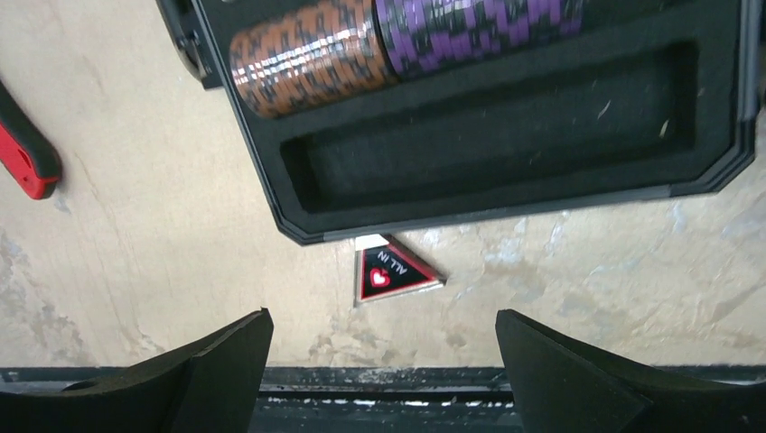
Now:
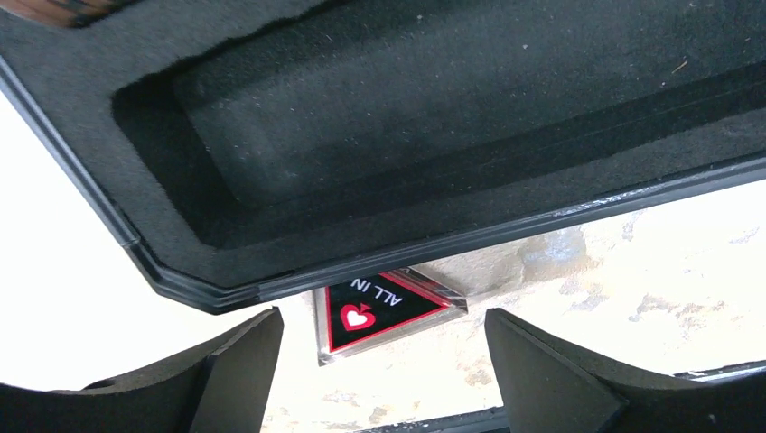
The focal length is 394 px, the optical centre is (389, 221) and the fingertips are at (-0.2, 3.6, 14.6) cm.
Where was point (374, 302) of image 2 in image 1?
[389, 269]
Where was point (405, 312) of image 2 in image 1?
[408, 280]
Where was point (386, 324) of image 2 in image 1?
[396, 286]
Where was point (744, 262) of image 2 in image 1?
[633, 284]
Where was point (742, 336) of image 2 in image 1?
[641, 341]
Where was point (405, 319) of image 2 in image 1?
[407, 285]
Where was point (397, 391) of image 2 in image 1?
[402, 340]
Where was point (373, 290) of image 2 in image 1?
[390, 262]
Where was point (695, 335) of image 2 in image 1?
[606, 335]
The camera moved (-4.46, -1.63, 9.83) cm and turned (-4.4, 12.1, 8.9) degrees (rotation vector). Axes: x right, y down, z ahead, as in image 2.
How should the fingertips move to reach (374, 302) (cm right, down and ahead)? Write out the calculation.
In image 1: (389, 269)
Lens distortion: small
Corrected for the turn = (389, 269) rotated by (4.4, -12.1, -8.9) degrees = (310, 245)
Shift in x = 310 - 374 = -64 px
Pixels from centre = 310 - 389 = -79 px
Depth = (focal length · move right - pixels from centre · move ahead) / shift = (394 · (-4.46) - (-79) · 9.83) / (-64) = (-1757.24 - (-776.57)) / (-64) = -980.67 / (-64) = 15.3 cm
Right of the camera = (x - centre x) · depth / focal length = (374 - 389) · 15.3 / 394 = -0.6 cm
Down from the camera = (y - centre y) · depth / focal length = (302 - 221) · 15.3 / 394 = 3.1 cm
Offset = (right, down, depth) - fingertips = (-0.6, 3.1, 15.3) - (-0.2, 3.6, 14.6) = (-0.4, -0.5, 0.7) cm
If I closed now, would that point be between the fingertips? maybe
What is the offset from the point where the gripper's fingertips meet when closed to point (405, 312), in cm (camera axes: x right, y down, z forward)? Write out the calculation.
In image 1: (408, 280)
Lens distortion: small
Corrected for the turn = (408, 280) rotated by (4.4, -12.1, -8.9) degrees = (331, 253)
Shift in x = 331 - 405 = -74 px
Pixels from centre = 331 - 389 = -58 px
Depth = (focal length · move right - pixels from centre · move ahead) / shift = (394 · (-4.46) - (-58) · 9.83) / (-74) = (-1757.24 - (-570.14)) / (-74) = -1187.1 / (-74) = 16.0 cm
Right of the camera = (x - centre x) · depth / focal length = (405 - 389) · 16.0 / 394 = 0.6 cm
Down from the camera = (y - centre y) · depth / focal length = (312 - 221) · 16.0 / 394 = 3.7 cm
Offset = (right, down, depth) - fingertips = (0.6, 3.7, 16.0) - (-0.2, 3.6, 14.6) = (0.8, 0.1, 1.4) cm
If I closed now, would that point be between the fingertips? maybe
